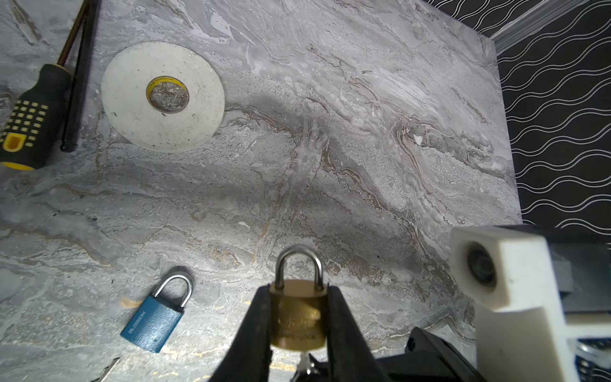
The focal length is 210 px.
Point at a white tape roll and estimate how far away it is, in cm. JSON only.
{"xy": [161, 95], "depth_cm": 23.9}
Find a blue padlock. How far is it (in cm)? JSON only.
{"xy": [155, 317], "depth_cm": 19.7}
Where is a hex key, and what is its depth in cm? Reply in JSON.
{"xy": [79, 75], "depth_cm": 21.2}
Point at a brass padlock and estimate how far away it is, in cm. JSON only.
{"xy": [298, 317], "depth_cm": 7.7}
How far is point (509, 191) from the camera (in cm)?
45.8
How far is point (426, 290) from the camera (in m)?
0.333
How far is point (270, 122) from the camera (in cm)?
28.6
